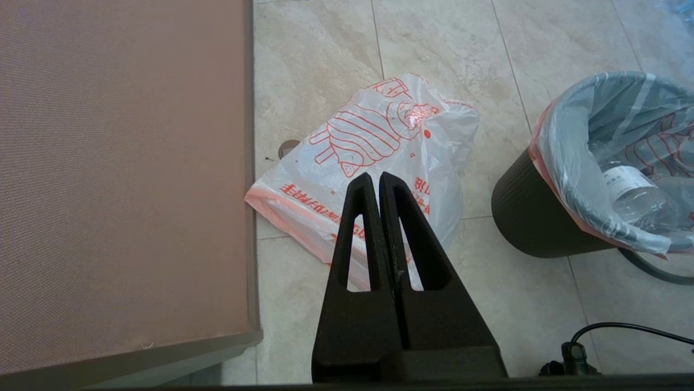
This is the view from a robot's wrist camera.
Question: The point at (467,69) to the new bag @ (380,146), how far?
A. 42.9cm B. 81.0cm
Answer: A

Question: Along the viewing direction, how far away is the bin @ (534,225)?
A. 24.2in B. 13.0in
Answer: A

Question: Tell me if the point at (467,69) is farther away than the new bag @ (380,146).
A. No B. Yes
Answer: B

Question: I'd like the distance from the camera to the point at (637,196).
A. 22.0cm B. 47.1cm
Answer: B

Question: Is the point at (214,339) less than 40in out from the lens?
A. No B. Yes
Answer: B

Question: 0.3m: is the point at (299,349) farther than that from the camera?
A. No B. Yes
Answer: B

